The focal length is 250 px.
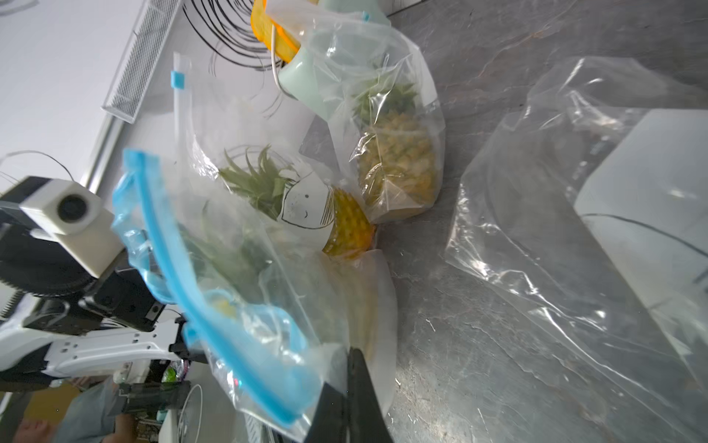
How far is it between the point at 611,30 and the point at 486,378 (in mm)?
333

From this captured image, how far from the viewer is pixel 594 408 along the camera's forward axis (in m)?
0.176

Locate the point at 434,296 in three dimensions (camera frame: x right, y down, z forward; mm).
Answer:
(101, 83, 286)

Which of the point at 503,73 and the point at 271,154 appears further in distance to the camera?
the point at 503,73

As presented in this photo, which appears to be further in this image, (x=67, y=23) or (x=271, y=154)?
(x=67, y=23)

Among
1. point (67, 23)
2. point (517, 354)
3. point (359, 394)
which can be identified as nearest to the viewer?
point (359, 394)

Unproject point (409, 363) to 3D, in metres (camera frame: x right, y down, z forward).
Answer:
(0.072, 0.153, 0.284)

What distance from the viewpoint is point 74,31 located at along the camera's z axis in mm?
488

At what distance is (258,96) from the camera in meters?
0.691

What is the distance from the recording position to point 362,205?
12.41 inches

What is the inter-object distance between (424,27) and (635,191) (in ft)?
1.447

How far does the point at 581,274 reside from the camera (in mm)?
201

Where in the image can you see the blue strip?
[184, 267]

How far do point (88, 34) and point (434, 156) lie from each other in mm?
717

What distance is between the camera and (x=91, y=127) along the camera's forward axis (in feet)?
1.786

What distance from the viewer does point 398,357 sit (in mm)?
295

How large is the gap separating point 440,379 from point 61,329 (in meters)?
0.444

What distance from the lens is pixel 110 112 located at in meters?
0.483
